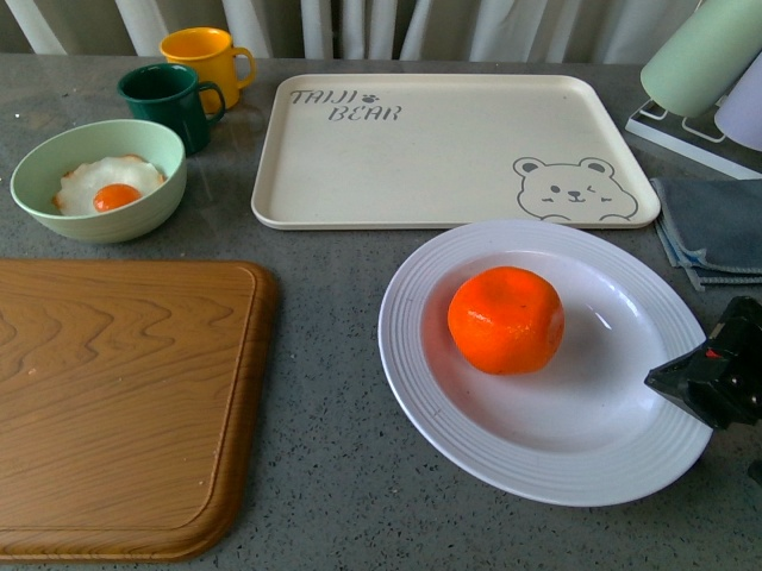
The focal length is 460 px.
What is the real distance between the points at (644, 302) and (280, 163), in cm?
36.1
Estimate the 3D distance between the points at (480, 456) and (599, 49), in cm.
65.1
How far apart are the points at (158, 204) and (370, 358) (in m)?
0.219
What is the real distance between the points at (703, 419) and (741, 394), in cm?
2.1
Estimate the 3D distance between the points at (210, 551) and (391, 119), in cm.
45.3
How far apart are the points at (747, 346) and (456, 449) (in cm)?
14.8
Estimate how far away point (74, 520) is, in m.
0.254
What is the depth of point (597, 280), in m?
0.374
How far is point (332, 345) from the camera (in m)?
0.348
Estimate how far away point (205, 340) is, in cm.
33.2
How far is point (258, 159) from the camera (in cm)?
48.2
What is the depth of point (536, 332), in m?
0.290
